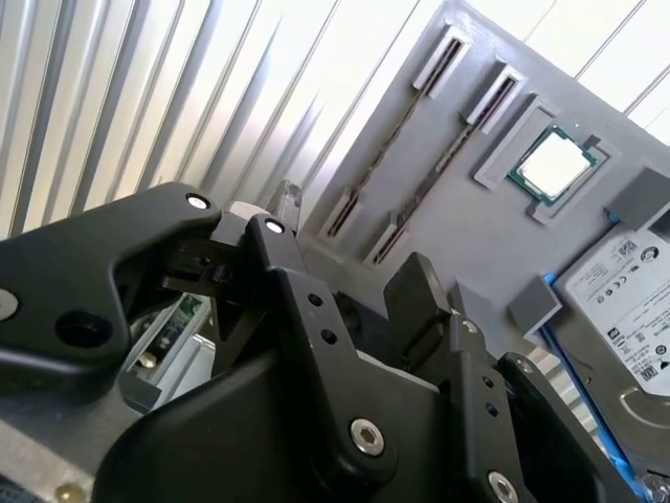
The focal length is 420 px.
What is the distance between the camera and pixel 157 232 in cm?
8.3

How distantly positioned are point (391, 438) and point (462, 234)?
23.8 centimetres

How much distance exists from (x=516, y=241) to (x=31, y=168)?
35.9 centimetres

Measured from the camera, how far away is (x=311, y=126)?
270mm

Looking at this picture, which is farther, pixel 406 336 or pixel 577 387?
pixel 577 387

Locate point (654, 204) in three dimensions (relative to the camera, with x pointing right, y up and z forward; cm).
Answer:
(18.3, 2.6, 23.3)

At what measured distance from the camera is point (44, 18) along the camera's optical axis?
260 millimetres

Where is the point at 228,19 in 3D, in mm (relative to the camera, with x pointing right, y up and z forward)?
(-64, 140, 248)

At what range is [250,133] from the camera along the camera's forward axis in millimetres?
278

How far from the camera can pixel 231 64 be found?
0.260 meters

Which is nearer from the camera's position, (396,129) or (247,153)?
(396,129)

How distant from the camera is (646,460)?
186 mm

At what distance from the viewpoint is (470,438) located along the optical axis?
0.245ft

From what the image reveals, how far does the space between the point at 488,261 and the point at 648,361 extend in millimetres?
111

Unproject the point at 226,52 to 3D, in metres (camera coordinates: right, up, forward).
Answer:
(-0.067, 0.123, 0.257)

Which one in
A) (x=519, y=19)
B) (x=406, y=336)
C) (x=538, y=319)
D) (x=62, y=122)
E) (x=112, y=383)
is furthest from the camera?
(x=62, y=122)

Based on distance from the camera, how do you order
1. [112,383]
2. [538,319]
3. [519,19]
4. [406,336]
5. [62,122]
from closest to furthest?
[112,383]
[406,336]
[519,19]
[538,319]
[62,122]

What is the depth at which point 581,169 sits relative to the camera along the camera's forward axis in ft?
0.813

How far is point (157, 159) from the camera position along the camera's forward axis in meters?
0.294

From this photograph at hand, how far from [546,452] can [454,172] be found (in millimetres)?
199

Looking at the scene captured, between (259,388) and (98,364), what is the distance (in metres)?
0.025

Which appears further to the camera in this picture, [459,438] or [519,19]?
[519,19]

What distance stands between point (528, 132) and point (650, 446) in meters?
0.171
